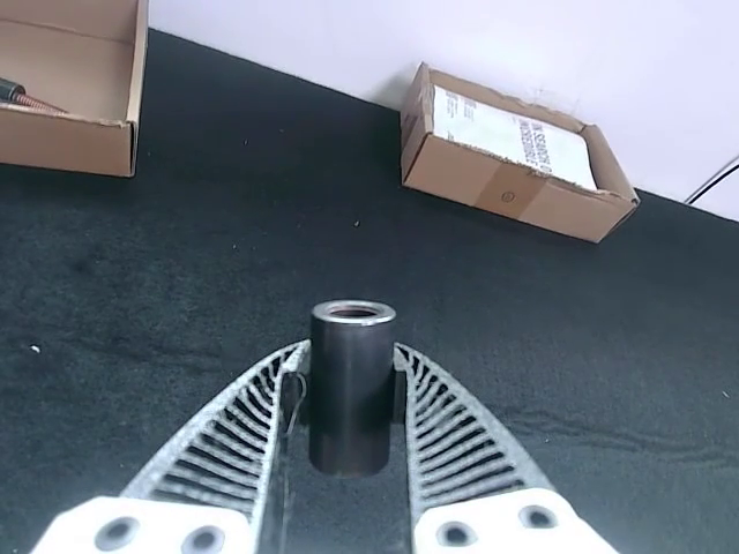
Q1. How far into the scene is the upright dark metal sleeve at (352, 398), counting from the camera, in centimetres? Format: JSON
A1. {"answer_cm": 12.0}

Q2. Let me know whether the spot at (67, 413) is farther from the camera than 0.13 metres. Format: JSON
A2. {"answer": true}

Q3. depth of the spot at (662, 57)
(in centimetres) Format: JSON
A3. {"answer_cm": 46.6}

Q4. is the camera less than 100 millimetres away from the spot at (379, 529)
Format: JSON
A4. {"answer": false}

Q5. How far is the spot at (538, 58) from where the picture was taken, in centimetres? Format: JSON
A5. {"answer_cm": 46.3}

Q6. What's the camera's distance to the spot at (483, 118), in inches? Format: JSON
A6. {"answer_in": 17.6}

